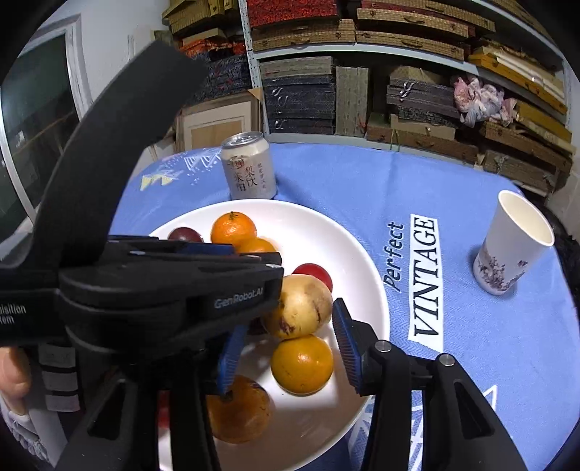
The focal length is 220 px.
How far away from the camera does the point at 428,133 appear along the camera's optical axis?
2.780 ft

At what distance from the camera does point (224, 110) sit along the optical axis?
1058 millimetres

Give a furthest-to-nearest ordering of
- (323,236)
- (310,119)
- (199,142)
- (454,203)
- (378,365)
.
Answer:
(199,142)
(310,119)
(454,203)
(323,236)
(378,365)

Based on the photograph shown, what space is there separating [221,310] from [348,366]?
0.175 ft

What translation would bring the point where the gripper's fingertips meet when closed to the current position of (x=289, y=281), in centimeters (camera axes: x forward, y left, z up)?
(-0.8, 0.2, 1.8)

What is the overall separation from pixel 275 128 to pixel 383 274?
1227mm

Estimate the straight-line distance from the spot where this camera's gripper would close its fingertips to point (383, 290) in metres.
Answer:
0.063

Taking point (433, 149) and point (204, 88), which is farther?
point (204, 88)

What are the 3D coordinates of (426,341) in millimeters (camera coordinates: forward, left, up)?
(138, -104, -73)

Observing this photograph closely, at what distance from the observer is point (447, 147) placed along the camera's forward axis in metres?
0.846

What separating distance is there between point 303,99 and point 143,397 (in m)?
1.270

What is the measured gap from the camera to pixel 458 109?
681 millimetres

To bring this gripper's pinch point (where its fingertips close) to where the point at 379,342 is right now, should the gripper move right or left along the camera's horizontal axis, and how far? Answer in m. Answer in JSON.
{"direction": "right", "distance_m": 0.033}

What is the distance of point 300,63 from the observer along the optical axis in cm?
85.8

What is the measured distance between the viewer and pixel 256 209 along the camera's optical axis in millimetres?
233

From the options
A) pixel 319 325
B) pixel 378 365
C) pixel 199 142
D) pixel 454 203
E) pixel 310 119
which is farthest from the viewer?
pixel 199 142

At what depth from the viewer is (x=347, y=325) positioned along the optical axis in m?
0.092

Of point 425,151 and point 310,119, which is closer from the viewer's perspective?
point 425,151

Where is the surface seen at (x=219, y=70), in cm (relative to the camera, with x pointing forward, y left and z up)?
(100.9, 44.6, 109.9)

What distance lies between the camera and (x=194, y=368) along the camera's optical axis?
0.062 meters

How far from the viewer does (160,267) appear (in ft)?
0.164

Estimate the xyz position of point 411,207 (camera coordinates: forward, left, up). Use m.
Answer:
(0.254, -0.155, 0.051)

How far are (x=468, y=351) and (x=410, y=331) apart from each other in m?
0.059

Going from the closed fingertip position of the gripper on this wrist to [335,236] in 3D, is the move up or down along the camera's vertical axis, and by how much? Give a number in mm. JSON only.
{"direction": "up", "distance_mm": 46}

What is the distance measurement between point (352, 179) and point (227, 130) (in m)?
1.090

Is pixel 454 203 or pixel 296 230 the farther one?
pixel 454 203

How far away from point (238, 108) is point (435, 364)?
1306 mm
